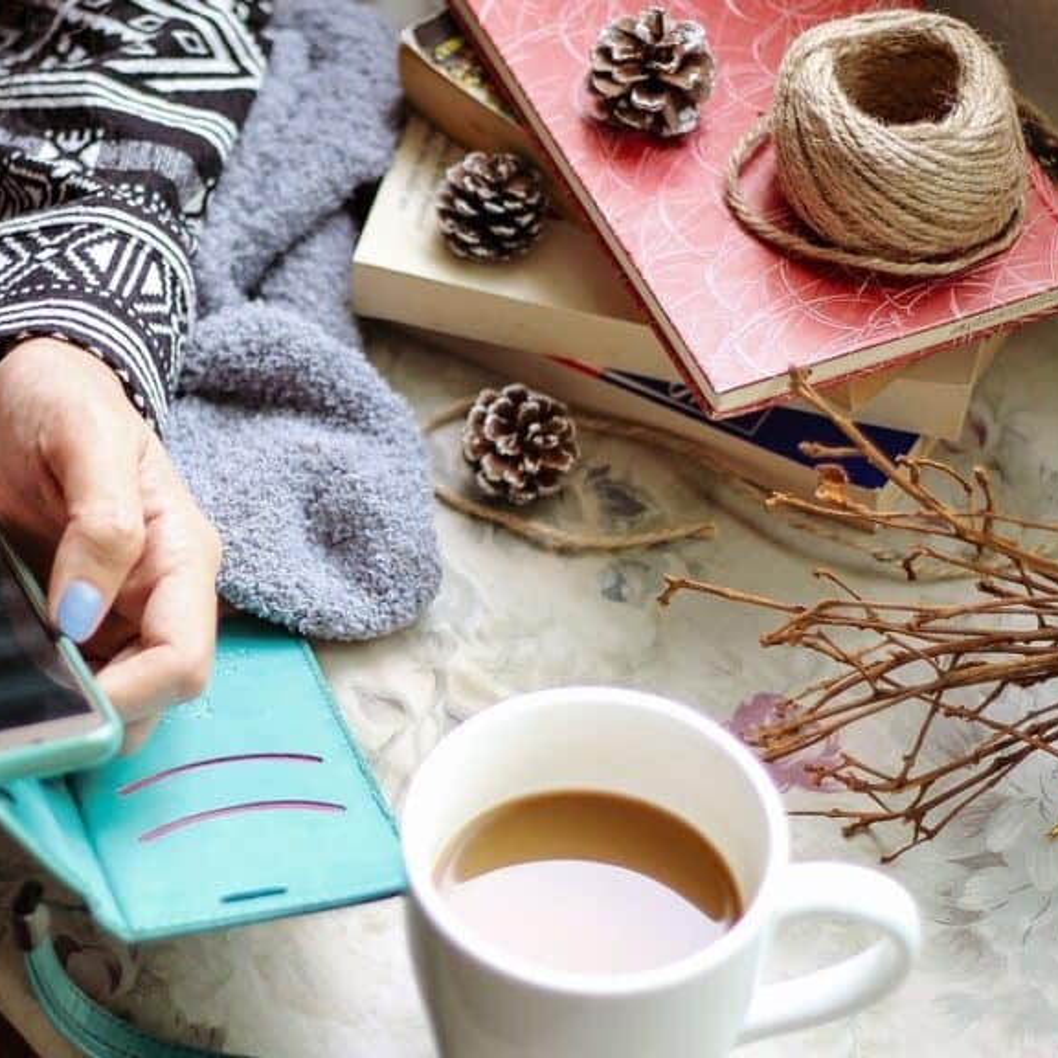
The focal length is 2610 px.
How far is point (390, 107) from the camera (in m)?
0.870
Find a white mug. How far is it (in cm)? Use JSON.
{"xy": [667, 992], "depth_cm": 58.0}
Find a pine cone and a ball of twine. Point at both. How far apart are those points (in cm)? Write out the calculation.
Pine cone: pixel (520, 443), depth ≈ 79.4 cm
Ball of twine: pixel (891, 147), depth ≈ 72.6 cm
Difference across the image ≈ 12.5 cm
Depth difference = 79.4 − 72.6 = 6.8 cm
Distance = √(difference across the image² + depth difference²) = √(12.5² + 6.8²) = 14.2 cm
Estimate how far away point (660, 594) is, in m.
0.777
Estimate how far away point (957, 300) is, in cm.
74.6
